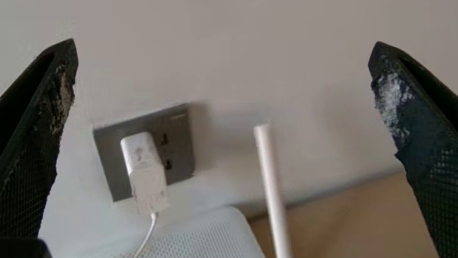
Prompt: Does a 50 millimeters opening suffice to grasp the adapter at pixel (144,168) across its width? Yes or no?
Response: Yes

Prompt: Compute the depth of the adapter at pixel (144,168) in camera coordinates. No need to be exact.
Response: 33 centimeters

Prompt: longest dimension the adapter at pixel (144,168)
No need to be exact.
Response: 7 centimeters

